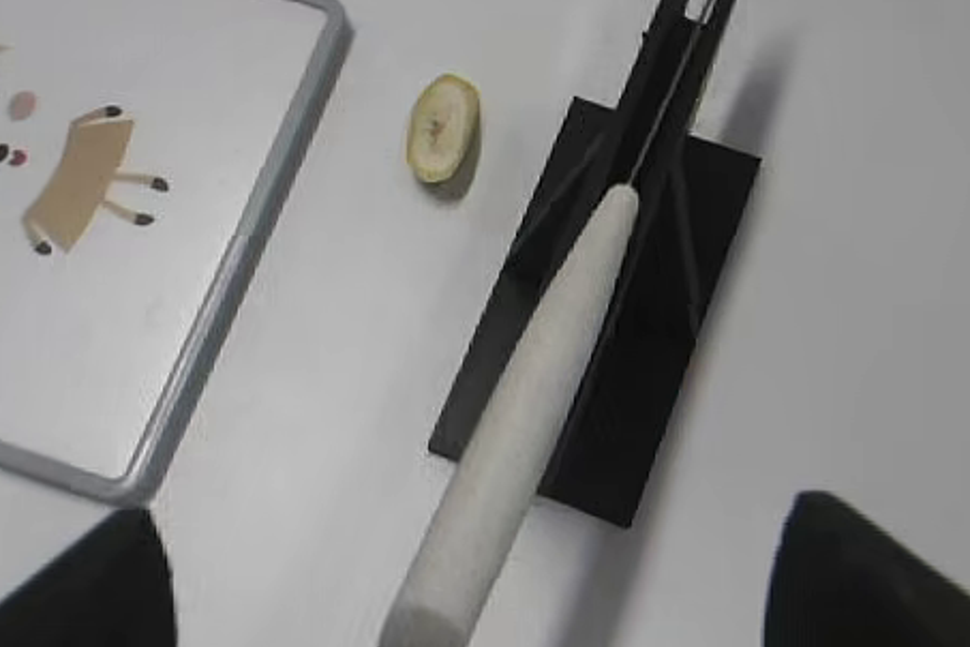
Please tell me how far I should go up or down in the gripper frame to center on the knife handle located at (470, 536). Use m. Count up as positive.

-0.055

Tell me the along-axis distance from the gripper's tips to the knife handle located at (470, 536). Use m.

0.093

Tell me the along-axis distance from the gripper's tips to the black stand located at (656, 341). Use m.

0.262

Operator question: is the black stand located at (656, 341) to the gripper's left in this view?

No.

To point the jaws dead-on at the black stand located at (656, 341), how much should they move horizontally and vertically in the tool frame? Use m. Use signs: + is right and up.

0.073, -0.082

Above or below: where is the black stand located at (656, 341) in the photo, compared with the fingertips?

Above.

